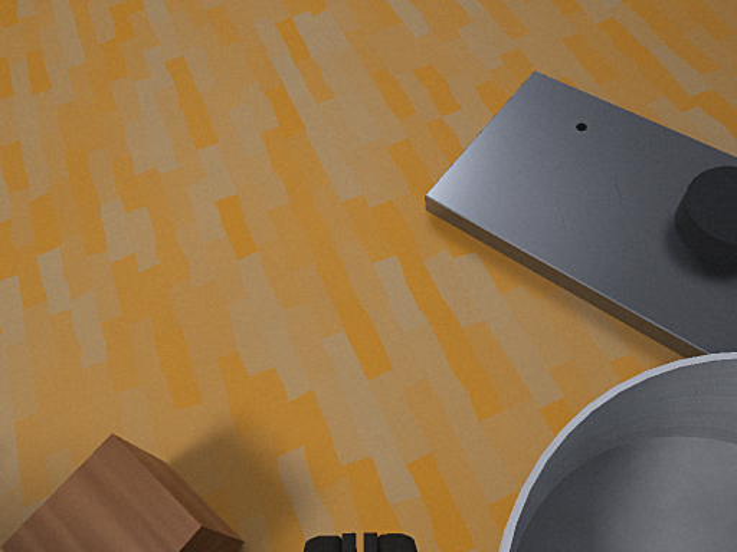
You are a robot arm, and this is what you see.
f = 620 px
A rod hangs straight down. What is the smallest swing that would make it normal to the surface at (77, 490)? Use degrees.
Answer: 0
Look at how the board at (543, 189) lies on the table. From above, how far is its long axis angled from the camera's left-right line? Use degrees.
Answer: 39
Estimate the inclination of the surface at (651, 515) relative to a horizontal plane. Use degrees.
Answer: 0
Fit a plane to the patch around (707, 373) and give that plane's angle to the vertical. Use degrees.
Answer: 0
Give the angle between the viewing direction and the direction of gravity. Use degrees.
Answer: 30
